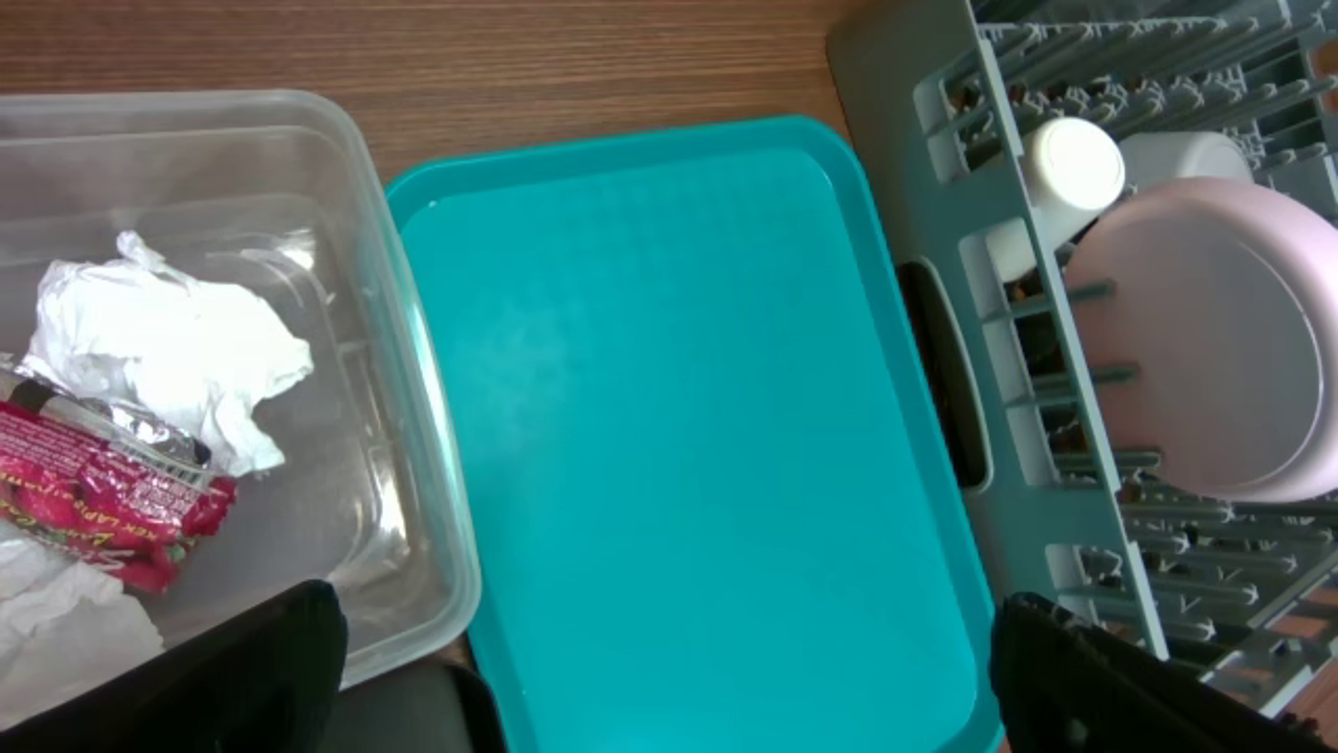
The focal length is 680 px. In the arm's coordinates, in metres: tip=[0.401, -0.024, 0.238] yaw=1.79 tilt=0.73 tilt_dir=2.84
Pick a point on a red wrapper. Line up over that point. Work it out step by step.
Red wrapper: pixel (118, 505)
Going straight down, the gripper lands at: (488, 542)
Offset right in the image ≈ -0.116 m
Offset up in the image ≈ 0.011 m
Image right, in the arm's axes = (cos(yaw), sin(yaw)) = (cos(1.79), sin(1.79)) = (-0.217, 0.976)
Image up, in the arm's axes = (-sin(yaw), cos(yaw)) = (-0.976, -0.217)
Move = offset right × image right + offset up × image up = -0.116 × (-0.217, 0.976) + 0.011 × (-0.976, -0.217) = (0.014, -0.116) m
New position = tip + move = (0.401, -0.024) + (0.014, -0.116) = (0.415, -0.140) m
Length of the move = √(0.014² + (-0.116)²) = 0.117 m
Lined up before moving (within 0.02 m)? 0.117 ≥ 0.02, so no
